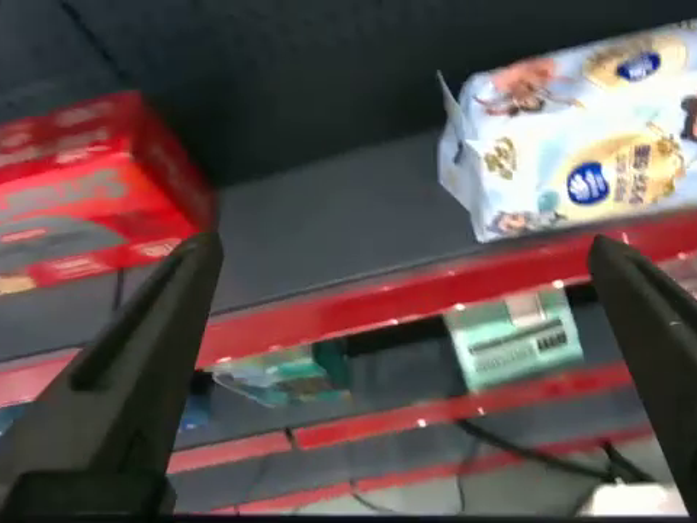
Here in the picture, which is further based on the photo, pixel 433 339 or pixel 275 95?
pixel 433 339

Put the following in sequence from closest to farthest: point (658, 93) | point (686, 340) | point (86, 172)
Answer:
1. point (686, 340)
2. point (658, 93)
3. point (86, 172)

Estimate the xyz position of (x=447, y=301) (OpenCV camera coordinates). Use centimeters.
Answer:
(8.1, 3.2, 38.5)

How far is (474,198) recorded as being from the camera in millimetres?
351

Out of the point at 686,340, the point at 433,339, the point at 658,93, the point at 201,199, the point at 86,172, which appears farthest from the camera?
the point at 433,339

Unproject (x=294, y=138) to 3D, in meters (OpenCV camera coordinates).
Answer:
(-0.055, -0.124, 0.492)

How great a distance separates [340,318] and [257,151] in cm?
20.5

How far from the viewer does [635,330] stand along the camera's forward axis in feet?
0.337

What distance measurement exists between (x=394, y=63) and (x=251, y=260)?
0.262 metres

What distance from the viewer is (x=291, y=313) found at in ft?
1.309

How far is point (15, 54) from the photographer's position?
54.2cm

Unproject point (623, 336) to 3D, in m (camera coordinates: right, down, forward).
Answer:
(0.064, 0.017, 0.108)

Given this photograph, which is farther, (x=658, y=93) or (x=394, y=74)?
(x=394, y=74)

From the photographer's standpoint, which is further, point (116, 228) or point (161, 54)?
point (161, 54)

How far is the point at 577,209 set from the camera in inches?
12.49

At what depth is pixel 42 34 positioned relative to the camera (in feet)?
1.727

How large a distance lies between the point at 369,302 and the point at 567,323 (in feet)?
1.400

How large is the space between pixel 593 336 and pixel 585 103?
1.775 ft

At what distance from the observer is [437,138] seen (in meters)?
0.442

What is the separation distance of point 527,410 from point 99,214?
3.222 feet

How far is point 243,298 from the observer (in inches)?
16.31

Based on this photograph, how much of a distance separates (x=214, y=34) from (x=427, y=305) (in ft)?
1.250

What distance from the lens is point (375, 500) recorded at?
3.803 feet
